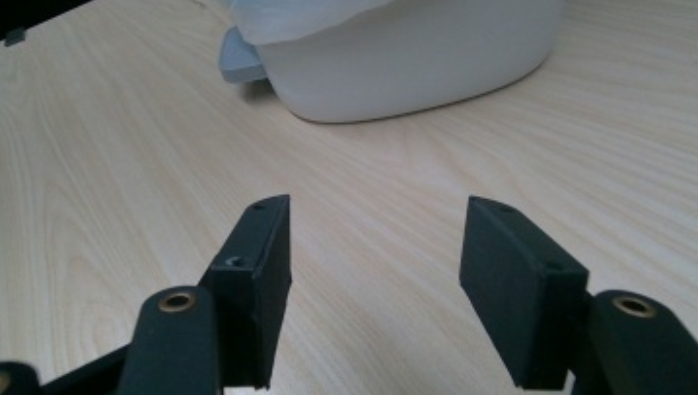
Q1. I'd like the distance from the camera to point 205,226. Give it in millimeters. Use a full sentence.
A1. The depth at point 205,226 is 217 mm.

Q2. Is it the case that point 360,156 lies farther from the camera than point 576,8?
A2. Nope

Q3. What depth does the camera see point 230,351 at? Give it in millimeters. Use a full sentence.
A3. The distance from the camera to point 230,351 is 73 mm.

